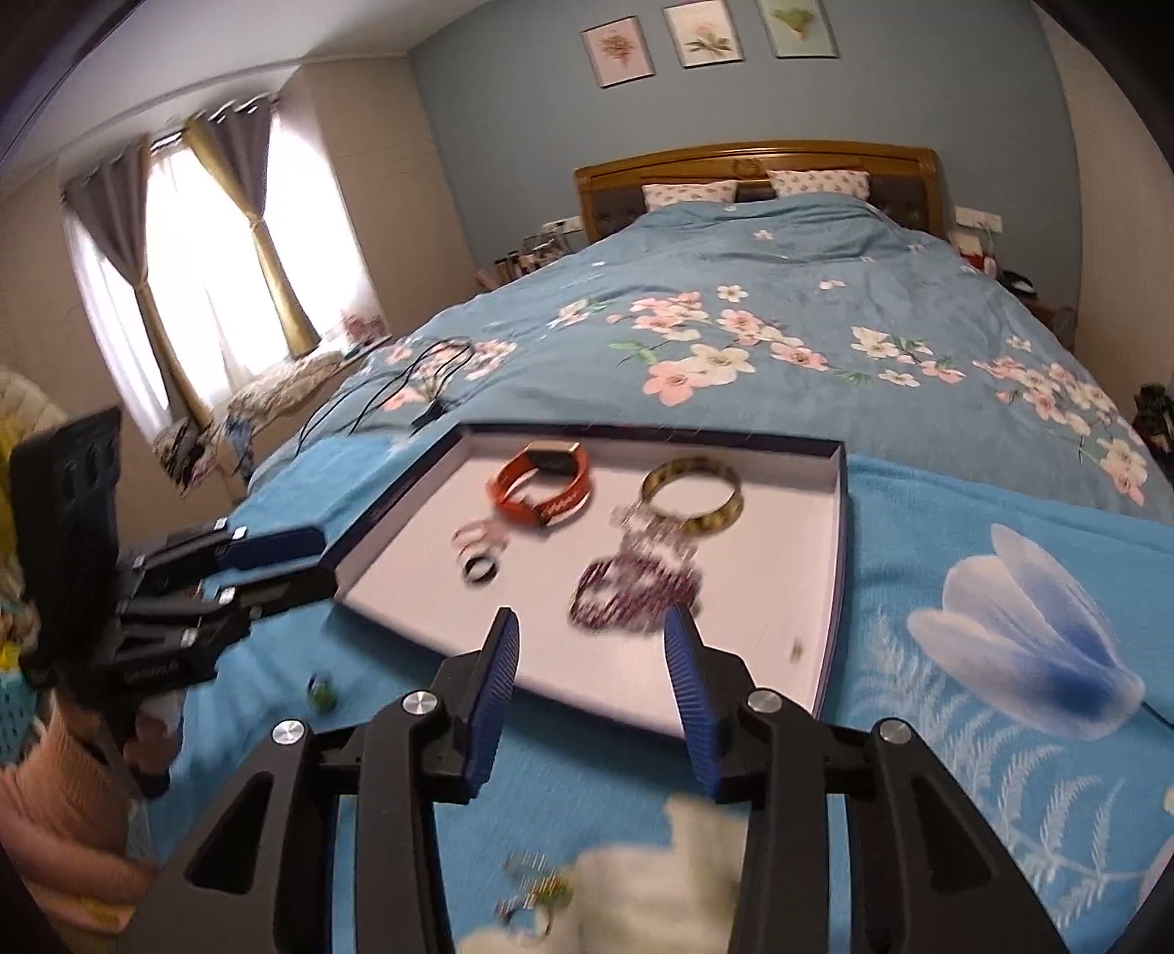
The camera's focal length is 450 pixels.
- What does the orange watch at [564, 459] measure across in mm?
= 68
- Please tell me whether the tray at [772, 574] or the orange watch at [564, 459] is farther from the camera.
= orange watch
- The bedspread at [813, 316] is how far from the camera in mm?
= 696
